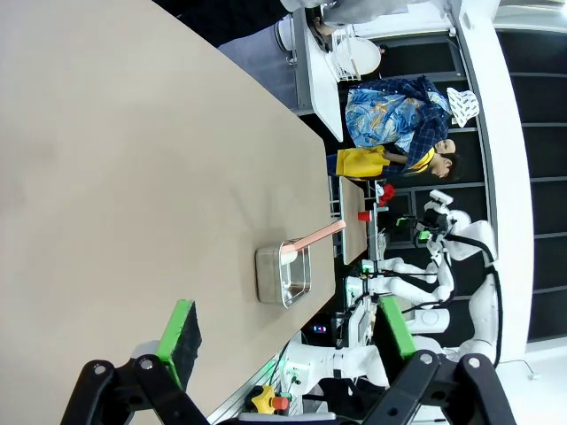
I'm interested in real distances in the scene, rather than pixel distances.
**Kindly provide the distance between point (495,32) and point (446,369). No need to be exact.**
~555 cm.

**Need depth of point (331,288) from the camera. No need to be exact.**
~114 cm.

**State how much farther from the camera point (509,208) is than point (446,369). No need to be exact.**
~353 cm.

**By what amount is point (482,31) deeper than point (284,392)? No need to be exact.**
~273 cm.

